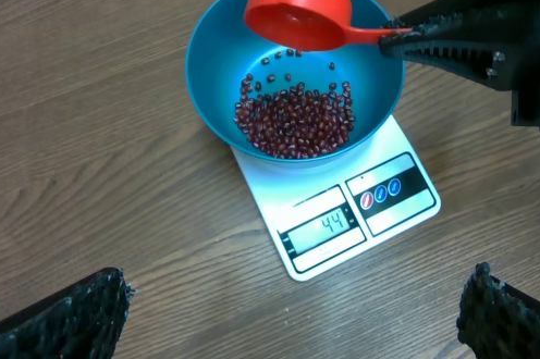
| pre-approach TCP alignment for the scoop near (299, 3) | right 0 cm / up 7 cm |
